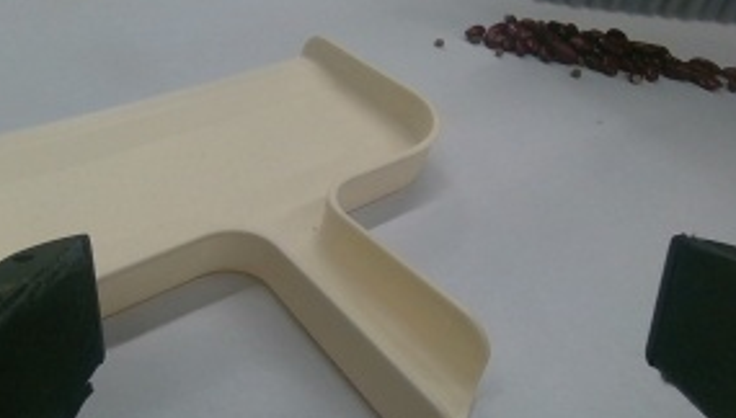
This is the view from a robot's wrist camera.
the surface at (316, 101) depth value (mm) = 246
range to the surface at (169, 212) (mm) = 179
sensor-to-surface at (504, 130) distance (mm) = 255
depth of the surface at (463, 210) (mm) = 207
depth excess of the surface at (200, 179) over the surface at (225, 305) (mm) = 39
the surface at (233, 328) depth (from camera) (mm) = 150
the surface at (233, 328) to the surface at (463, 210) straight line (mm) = 96
